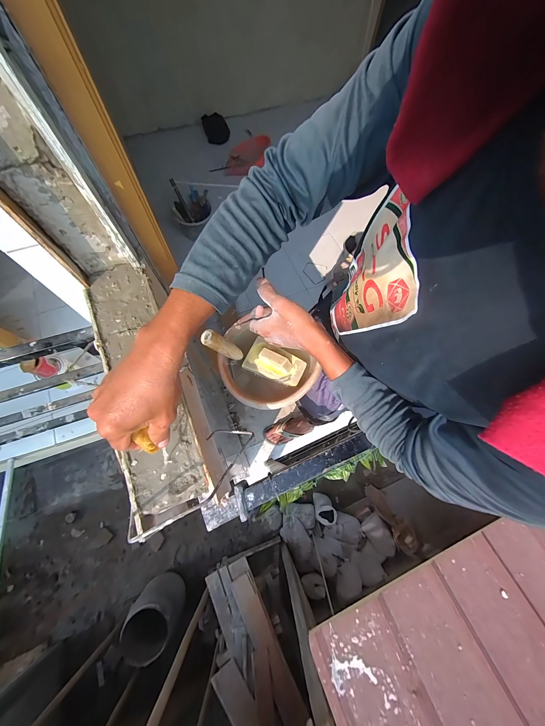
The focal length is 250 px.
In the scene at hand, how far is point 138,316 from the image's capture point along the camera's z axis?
452 millimetres

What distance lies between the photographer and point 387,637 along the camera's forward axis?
0.923 metres

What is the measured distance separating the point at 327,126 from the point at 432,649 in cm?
152.0

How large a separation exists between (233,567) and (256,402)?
7.152 feet

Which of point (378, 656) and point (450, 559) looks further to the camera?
point (450, 559)

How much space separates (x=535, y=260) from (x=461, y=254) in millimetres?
41

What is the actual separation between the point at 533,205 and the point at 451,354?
0.103 meters

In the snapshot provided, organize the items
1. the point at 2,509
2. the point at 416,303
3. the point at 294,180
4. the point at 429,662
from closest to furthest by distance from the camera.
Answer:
the point at 416,303 → the point at 294,180 → the point at 429,662 → the point at 2,509

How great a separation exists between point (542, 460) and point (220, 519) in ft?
1.587

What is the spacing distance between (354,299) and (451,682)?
4.651 ft

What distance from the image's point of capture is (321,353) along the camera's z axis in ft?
1.161

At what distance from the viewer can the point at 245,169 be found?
2019 millimetres

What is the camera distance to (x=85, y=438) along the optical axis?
152.2cm

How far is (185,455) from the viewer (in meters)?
0.376

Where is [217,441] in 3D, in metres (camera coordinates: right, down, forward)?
(-0.284, 0.406, 1.295)

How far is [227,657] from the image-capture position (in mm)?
1801

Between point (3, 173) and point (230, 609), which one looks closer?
point (3, 173)

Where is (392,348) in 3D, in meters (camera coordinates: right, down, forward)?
(0.125, -0.015, 0.262)

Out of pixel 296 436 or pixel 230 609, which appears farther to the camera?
pixel 230 609

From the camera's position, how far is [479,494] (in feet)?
0.750

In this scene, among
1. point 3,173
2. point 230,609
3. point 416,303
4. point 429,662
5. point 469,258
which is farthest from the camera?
point 230,609

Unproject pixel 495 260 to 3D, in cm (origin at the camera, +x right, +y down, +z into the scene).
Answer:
(13.6, -6.3, 15.3)

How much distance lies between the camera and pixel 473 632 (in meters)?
0.915
